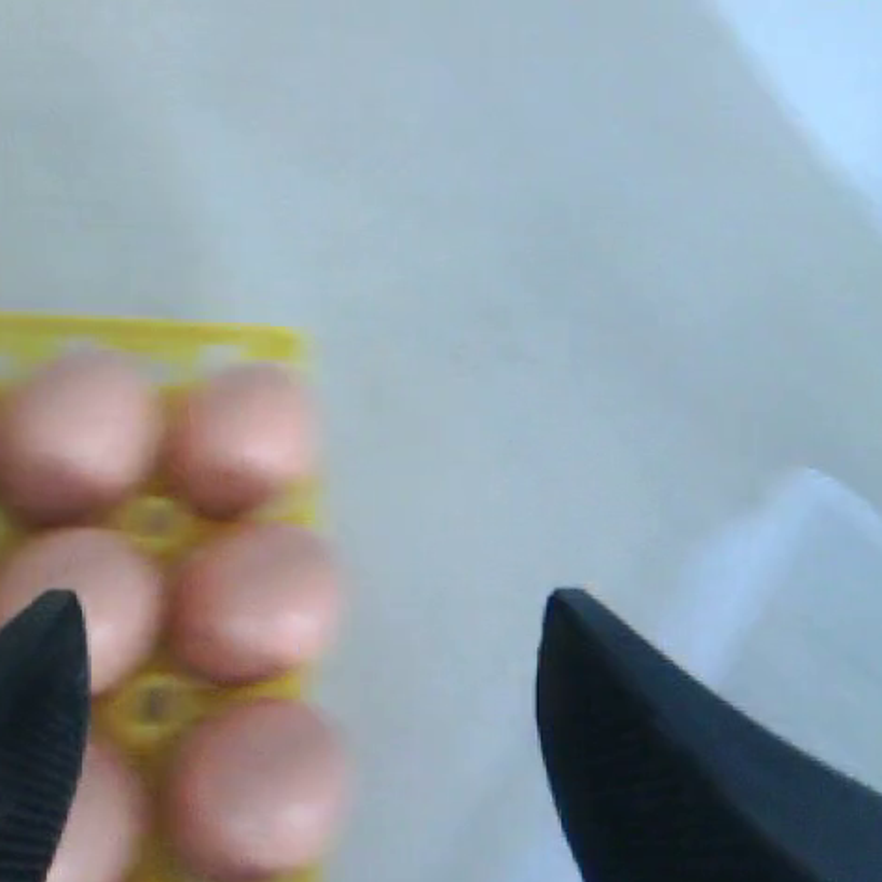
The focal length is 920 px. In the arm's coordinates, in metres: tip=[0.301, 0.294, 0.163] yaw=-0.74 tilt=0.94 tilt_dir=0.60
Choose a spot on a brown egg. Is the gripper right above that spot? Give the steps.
Brown egg: at (261, 772)
Where the gripper would land: (157, 796)
Error right in the picture ≈ 0.021 m
Error up in the picture ≈ 0.005 m
Picture right, in the arm's axes = (cos(yaw), sin(yaw)) = (cos(-0.74), sin(-0.74)) = (0.738, -0.674)
Picture up, in the arm's axes = (-sin(yaw), cos(yaw)) = (0.674, 0.738)
Move = error right × picture right + error up × picture up = 0.021 × (0.738, -0.674) + 0.005 × (0.674, 0.738) = (0.019, -0.010) m
New position = tip + move = (0.301, 0.294) + (0.019, -0.010) = (0.320, 0.284) m
Distance to move = √(0.019² + (-0.010)²) = 0.021 m
Lined up (within 0.02 m)? 0.021 ≥ 0.02, so no
